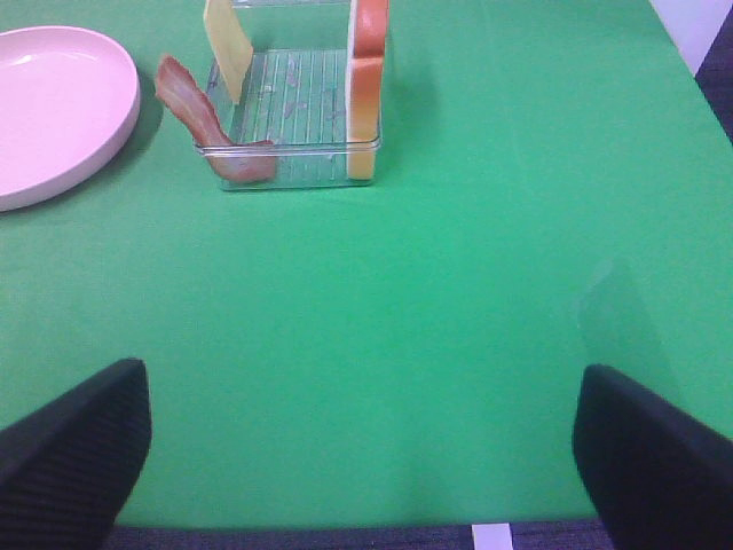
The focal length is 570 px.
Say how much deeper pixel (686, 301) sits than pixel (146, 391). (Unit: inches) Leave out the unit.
9.3
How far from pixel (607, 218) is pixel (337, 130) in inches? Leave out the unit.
8.4
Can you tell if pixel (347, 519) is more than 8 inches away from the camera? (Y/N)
Y
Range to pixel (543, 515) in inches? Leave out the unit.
11.4
